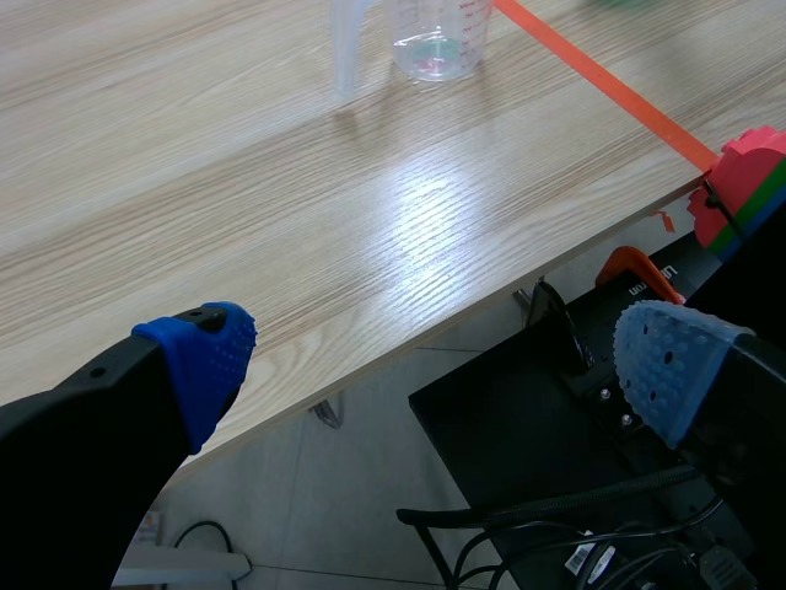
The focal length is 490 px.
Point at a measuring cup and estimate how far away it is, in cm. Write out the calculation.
Location: (437, 36)
Opposite edges: (392, 40), (484, 40)
Apparent size = 484 - 392 = 92 px
Actual size ≈ 7.0 cm
Distance from the camera = focal length · actual size / apparent size = 490 · 7.0 / 92 = 37.3 cm
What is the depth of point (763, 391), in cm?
7.7
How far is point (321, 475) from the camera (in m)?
0.959
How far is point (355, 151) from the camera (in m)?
0.355
